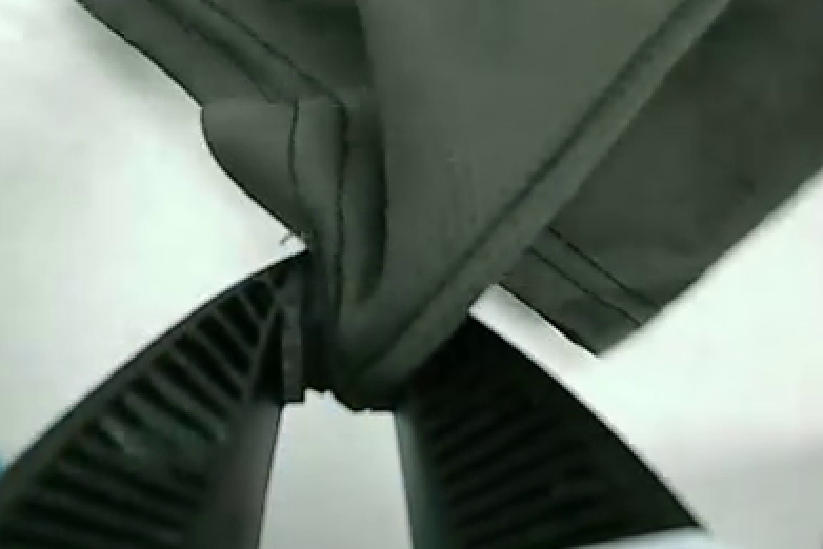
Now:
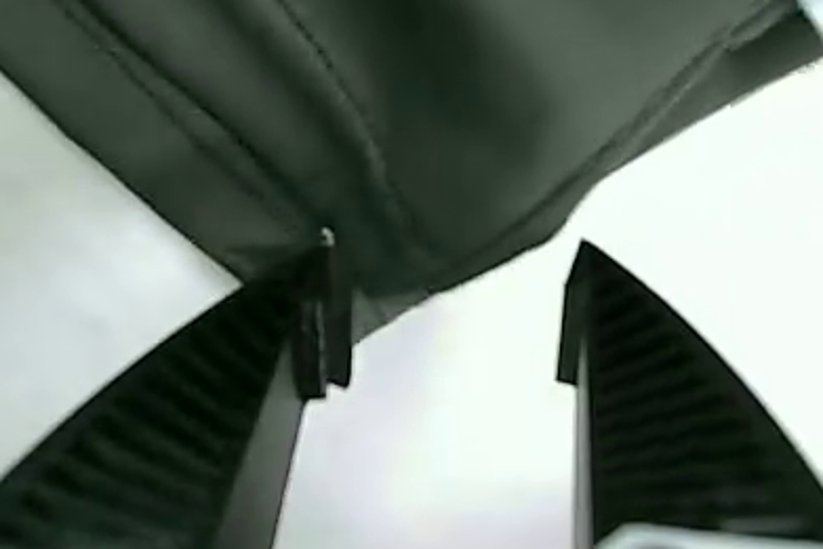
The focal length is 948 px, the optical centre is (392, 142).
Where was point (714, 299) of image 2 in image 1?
[742, 286]
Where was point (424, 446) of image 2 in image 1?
hidden
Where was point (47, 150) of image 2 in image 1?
[269, 221]
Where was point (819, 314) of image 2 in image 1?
out of view
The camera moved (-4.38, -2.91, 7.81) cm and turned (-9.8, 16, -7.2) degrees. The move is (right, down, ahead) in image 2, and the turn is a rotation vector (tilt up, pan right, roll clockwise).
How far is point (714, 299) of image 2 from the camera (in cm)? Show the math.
In image 1: (742, 286)
Lens distortion: small
Corrected for the turn = (742, 286) rotated by (9.8, -16, 7.2) degrees = (451, 142)
Parallax in x = 451 - 714 = -263 px
Pixels from centre = 451 - 392 = 59 px
Depth = (focal length * move right - pixels from centre * move ahead) / parallax = (948 * (-4.38) - 59 * 7.81) / (-263) = (-4152.24 - 460.79) / (-263) = -4613.03 / (-263) = 17.5 cm
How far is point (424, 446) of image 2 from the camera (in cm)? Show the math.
In image 1: hidden, so can't triangulate
Depth by eye ≈ 18.5 cm
